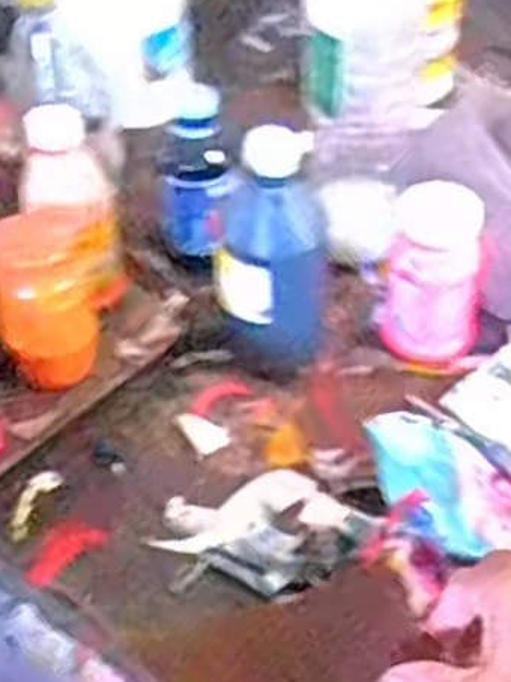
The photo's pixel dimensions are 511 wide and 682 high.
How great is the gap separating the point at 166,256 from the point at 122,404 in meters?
0.16

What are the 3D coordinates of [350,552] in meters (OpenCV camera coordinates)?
(0.055, 0.122, 0.636)

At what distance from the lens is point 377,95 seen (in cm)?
101.0

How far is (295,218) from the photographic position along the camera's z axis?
0.71 metres

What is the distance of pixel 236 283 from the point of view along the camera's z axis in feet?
2.36

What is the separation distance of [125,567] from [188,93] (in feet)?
1.52

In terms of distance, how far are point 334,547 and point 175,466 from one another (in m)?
0.13

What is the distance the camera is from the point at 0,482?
28.49 inches

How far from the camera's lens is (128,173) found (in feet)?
3.00

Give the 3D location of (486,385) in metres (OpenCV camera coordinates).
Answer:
(0.153, 0.029, 0.730)

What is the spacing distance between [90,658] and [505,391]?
0.38 metres

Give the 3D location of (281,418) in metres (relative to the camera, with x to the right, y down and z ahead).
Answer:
(0.018, 0.052, 0.747)

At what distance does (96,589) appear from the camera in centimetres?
64.7

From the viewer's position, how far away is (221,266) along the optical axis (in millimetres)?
723

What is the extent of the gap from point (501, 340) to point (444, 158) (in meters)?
0.13

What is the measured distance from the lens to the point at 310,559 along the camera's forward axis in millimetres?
641

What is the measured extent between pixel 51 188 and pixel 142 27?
25.5 centimetres

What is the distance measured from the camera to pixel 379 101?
1011 mm
